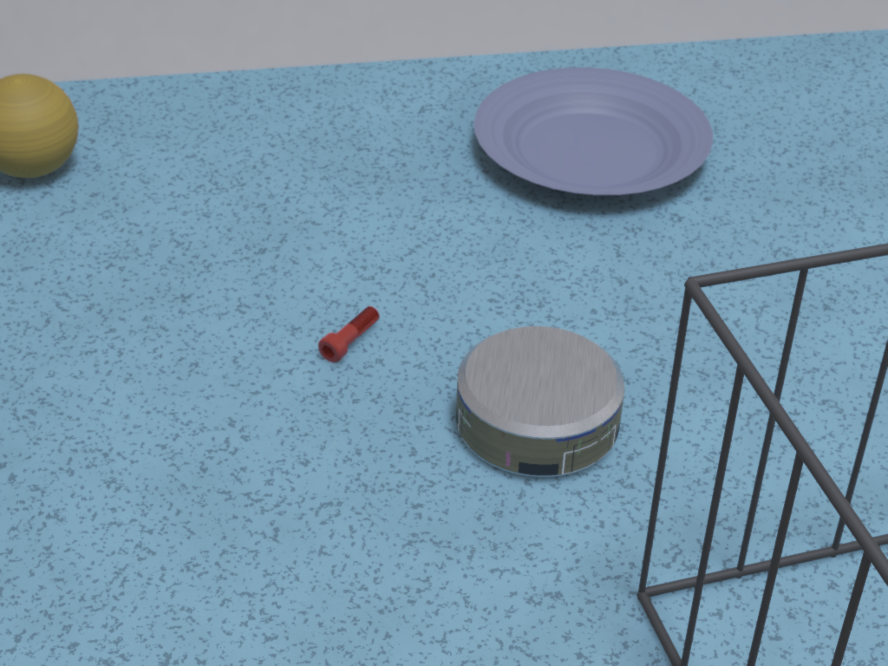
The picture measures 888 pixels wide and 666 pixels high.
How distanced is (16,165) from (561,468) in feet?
1.309

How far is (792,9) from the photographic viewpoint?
2988 mm

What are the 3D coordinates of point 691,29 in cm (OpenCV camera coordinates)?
(47.0, -57.6, 291.7)

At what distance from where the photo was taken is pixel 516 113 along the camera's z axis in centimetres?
101.6

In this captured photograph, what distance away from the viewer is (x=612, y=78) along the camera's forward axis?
1041mm

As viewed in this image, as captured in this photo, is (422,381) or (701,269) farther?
(701,269)

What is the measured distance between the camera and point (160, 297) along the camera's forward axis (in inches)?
34.44

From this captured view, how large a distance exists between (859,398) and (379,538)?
10.83 inches

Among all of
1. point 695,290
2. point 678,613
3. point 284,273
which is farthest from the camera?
point 284,273

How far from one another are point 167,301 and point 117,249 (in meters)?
0.061

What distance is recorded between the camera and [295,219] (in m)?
0.936

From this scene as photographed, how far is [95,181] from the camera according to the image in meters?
0.964

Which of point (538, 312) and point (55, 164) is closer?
point (538, 312)

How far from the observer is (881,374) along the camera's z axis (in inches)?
25.94

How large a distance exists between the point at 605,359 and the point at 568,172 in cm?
22.2

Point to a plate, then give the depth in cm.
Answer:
(593, 131), 101.4 cm

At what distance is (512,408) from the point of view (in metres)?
0.757

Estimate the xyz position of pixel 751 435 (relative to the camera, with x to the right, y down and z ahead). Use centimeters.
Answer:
(16.0, 5.3, 79.7)

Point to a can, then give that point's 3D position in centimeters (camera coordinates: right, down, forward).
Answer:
(539,401), at (4.8, 3.4, 76.2)
